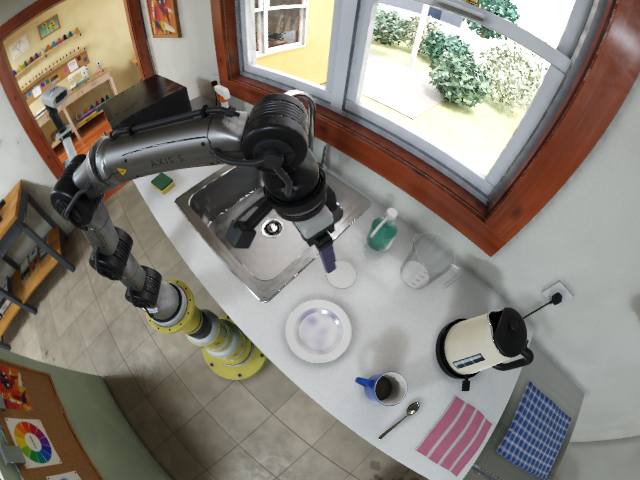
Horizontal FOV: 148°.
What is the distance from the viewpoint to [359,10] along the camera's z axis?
0.474 meters

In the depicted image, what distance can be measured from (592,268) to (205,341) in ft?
4.299

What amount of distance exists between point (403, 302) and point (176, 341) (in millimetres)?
1441

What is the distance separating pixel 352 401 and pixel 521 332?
435mm

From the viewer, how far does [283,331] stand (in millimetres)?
602

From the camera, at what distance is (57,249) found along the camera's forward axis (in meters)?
1.319

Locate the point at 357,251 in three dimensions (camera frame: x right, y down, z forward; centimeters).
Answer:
(11.4, 3.5, 74.6)

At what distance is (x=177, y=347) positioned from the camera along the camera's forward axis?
131.9cm

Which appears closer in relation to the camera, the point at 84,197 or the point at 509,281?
the point at 84,197

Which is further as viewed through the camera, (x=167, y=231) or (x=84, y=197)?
(x=167, y=231)

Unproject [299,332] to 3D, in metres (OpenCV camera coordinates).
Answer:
(-0.052, 0.236, 0.599)

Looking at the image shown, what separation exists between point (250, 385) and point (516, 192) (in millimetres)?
1543

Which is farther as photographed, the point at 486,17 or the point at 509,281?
the point at 509,281

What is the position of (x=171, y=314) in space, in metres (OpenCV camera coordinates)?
(-0.417, 0.209, 0.587)

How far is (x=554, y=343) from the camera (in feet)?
1.866

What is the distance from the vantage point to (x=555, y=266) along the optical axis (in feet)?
1.535

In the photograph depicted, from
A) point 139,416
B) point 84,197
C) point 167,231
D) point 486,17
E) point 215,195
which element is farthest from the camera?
point 139,416

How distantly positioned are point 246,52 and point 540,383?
184.1 centimetres

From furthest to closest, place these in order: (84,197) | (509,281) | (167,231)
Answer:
1. (167,231)
2. (509,281)
3. (84,197)

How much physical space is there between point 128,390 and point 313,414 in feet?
4.116

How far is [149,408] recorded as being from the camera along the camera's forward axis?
1061mm

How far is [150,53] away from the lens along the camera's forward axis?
137.6 centimetres

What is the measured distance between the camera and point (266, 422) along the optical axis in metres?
1.143
